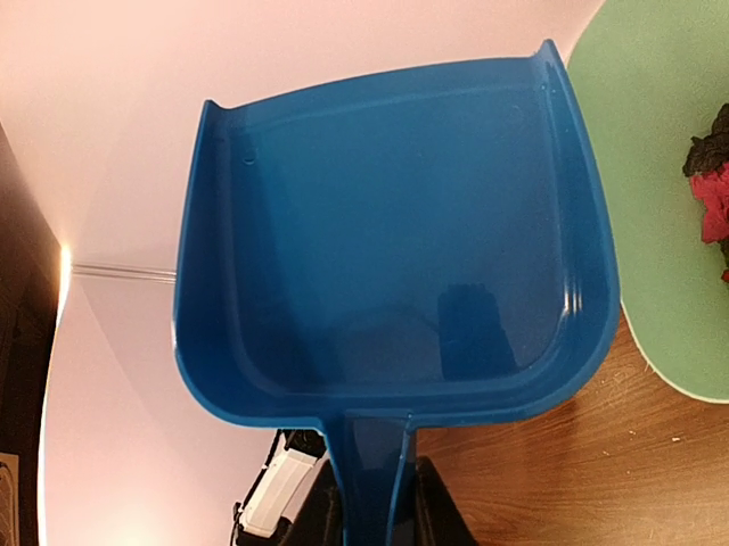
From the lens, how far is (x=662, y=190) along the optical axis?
0.626ft

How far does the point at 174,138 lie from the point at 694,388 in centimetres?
73.5

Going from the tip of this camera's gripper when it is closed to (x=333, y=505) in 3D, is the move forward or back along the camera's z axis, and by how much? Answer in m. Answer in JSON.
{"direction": "back", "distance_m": 0.022}

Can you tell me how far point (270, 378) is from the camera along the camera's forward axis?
11.0cm

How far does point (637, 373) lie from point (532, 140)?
1.298ft

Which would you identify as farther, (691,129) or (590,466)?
(590,466)

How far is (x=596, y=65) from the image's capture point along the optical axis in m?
0.180

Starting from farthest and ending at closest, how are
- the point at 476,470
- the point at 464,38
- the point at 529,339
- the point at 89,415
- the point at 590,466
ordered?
1. the point at 89,415
2. the point at 476,470
3. the point at 464,38
4. the point at 590,466
5. the point at 529,339

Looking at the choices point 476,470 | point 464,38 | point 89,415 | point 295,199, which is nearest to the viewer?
point 295,199

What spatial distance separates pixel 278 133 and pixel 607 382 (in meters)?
0.461

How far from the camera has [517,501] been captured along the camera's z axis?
0.502 meters

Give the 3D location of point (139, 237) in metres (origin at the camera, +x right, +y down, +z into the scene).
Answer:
(-0.570, -0.083, 0.837)

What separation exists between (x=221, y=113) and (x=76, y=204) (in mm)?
846

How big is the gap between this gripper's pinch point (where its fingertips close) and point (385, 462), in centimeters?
2.1

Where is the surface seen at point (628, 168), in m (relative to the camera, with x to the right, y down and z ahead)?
(0.150, -0.059, 0.185)

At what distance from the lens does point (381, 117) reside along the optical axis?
0.378ft

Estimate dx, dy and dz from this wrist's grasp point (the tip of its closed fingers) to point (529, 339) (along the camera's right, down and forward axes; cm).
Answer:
(3.9, -3.7, 0.1)

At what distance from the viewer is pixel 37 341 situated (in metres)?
2.375

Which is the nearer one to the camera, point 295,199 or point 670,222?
point 295,199

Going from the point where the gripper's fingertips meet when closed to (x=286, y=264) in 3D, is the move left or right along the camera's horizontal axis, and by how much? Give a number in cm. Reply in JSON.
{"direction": "left", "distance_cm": 2.7}

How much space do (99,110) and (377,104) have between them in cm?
64.4

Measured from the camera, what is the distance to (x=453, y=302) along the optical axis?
0.101 meters

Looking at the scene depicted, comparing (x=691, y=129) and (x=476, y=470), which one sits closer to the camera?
(x=691, y=129)

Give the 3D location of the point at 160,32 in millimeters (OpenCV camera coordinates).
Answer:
(-296, -335, 415)

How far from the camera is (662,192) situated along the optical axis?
0.624ft

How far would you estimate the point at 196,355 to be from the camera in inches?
3.90

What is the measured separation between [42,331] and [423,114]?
3.702 meters
